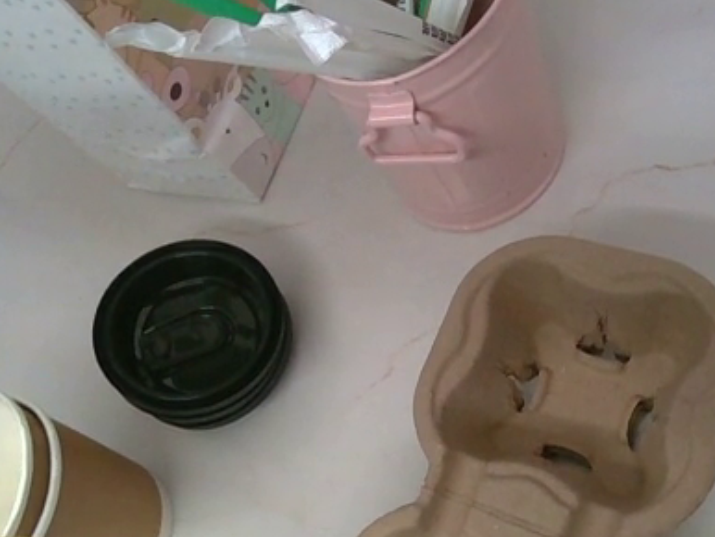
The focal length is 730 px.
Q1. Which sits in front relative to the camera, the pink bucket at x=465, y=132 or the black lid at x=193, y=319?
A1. pink bucket

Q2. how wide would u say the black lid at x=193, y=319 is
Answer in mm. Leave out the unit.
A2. 88

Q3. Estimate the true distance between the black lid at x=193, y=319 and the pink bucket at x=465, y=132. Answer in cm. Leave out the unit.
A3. 17.0

